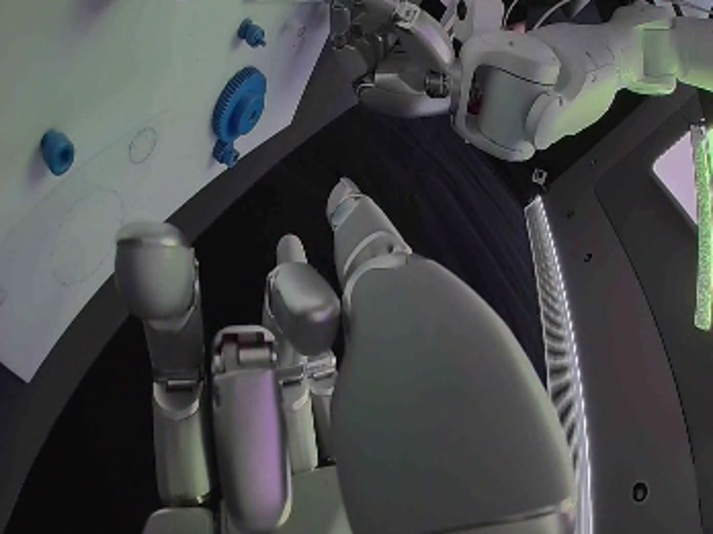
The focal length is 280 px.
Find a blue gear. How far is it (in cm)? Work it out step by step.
Pixel: (236, 113)
Edges: (215, 155), (257, 71)
Apparent span = sqrt((257 - 215)**2 + (155 - 71)**2) = 94 px
Real span ~ 7.5 cm
Distance from the camera = focal length * real span / apparent span = 280 * 7.5 / 94 = 22.3 cm
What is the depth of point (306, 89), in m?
0.362
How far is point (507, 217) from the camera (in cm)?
218.3
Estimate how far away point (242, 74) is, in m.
0.189
